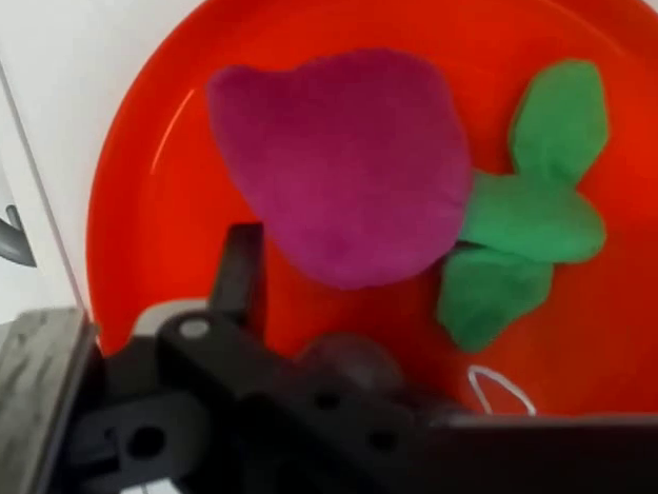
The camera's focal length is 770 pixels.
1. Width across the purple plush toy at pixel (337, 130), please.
I'd say 59 millimetres.
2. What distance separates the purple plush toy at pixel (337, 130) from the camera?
185 millimetres from the camera.
